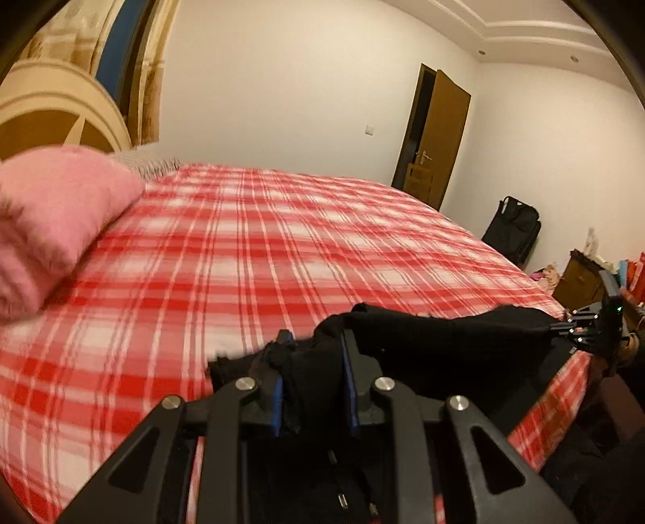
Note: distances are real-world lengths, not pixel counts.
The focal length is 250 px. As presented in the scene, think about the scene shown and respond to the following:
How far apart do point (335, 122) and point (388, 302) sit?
7.117 feet

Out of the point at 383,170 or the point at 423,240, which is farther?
the point at 383,170

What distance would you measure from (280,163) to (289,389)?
88.45 inches

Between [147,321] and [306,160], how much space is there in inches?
85.94

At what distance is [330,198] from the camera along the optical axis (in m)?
0.924

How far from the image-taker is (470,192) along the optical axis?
97.29 inches

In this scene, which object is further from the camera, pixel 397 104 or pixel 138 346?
pixel 397 104

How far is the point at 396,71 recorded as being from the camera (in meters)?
1.813

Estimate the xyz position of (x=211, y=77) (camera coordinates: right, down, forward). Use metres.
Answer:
(-0.844, -1.599, 1.399)

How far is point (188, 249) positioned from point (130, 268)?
11.7cm

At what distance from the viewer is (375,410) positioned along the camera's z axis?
0.226ft

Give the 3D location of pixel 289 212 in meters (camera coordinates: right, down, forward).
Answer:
(-0.074, -0.173, 0.680)

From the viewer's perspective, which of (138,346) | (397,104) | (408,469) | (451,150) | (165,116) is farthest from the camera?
(451,150)

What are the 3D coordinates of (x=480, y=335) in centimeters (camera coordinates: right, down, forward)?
(10.7, 4.0, 13.1)

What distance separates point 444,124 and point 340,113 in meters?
1.243

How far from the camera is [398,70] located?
5.942 ft

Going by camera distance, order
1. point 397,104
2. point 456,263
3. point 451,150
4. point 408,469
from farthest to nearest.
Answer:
point 451,150
point 397,104
point 456,263
point 408,469

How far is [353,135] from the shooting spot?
212.8cm

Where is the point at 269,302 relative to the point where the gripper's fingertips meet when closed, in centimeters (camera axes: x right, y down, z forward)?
(-6.4, 0.4, 20.9)

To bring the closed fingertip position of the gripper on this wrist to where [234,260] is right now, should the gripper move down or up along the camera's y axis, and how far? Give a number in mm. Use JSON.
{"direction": "up", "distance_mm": 57}

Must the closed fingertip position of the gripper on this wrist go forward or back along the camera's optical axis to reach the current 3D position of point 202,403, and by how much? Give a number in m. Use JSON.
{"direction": "back", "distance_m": 0.061}

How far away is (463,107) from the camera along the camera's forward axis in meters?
2.087

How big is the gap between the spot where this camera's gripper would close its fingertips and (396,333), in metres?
0.050

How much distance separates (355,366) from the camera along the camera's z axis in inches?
3.51

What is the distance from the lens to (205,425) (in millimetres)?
62

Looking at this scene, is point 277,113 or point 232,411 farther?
point 277,113

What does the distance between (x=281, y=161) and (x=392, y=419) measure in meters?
2.269
